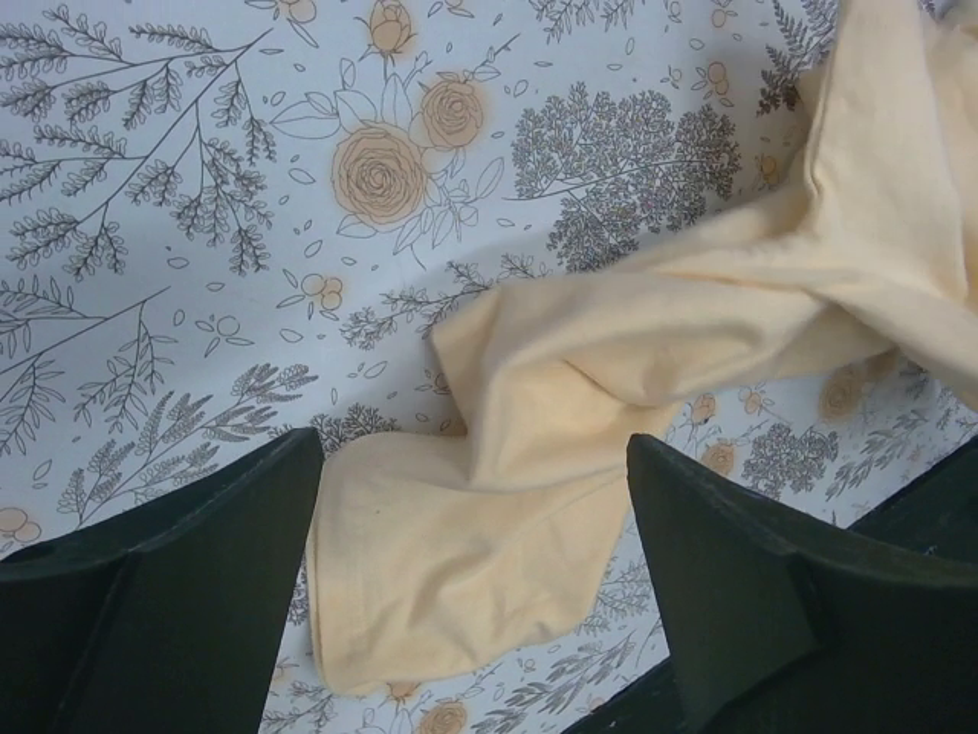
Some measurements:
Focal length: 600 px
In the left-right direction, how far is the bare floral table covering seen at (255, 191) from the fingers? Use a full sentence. The arm's lateral step to align the jaws with the bare floral table covering seen at (255, 191) is 8.3 cm left.
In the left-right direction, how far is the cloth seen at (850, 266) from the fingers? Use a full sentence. The arm's lateral step to align the jaws with the cloth seen at (850, 266) is 15.9 cm right.
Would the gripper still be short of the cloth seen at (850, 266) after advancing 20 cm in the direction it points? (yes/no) no
